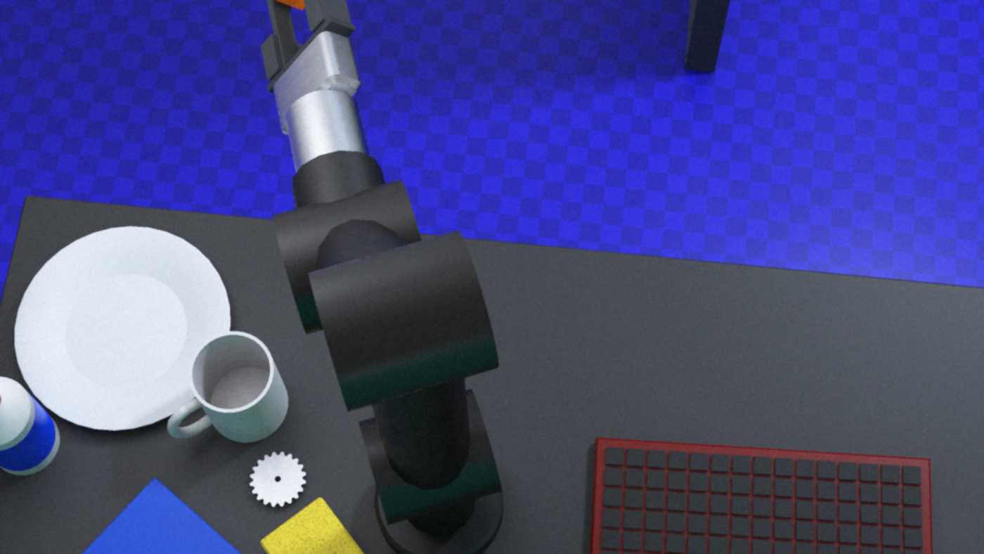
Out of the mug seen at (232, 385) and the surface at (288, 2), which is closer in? surface at (288, 2)
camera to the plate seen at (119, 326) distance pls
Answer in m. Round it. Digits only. 1.6
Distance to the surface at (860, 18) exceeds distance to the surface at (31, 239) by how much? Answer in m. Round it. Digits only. 0.9
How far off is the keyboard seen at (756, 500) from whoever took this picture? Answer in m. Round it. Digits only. 1.5
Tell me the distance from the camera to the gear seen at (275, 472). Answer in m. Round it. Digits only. 1.5
